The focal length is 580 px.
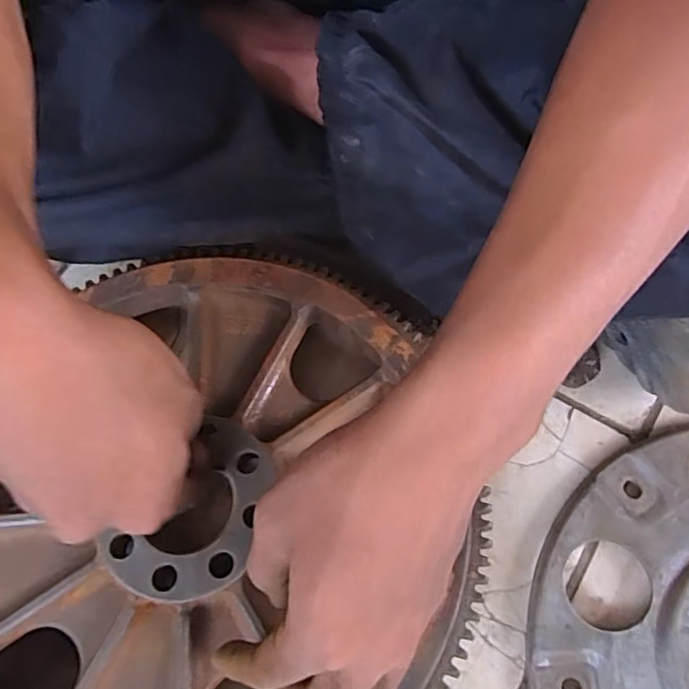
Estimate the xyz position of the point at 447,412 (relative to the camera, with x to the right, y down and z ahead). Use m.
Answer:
(0.037, 0.024, 0.202)

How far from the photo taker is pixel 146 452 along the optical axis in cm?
22.6

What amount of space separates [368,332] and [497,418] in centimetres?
15.3

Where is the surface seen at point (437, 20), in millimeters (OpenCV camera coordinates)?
(52, -178, 325)

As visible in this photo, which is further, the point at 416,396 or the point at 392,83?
the point at 392,83

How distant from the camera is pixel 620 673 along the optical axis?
29.8 cm

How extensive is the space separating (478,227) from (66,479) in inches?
9.10

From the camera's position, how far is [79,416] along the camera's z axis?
8.17 inches

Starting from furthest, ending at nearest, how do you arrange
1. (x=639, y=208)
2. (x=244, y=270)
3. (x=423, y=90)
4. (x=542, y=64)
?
(x=244, y=270) → (x=423, y=90) → (x=542, y=64) → (x=639, y=208)

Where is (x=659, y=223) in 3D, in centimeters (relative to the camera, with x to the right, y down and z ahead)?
(11.3, -4.3, 20.4)

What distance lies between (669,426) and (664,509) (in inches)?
2.17

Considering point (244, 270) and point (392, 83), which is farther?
point (244, 270)

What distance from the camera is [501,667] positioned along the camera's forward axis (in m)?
0.31

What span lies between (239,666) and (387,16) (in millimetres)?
352

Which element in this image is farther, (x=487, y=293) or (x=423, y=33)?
(x=423, y=33)

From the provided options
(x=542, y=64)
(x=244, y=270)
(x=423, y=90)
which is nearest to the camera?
(x=542, y=64)

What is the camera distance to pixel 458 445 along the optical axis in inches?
8.04

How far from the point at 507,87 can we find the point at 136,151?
0.20 metres

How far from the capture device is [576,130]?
205 millimetres

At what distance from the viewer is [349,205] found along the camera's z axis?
35.7cm

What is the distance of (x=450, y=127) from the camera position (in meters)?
0.29

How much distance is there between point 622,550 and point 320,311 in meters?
0.23

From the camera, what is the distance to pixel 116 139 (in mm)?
314
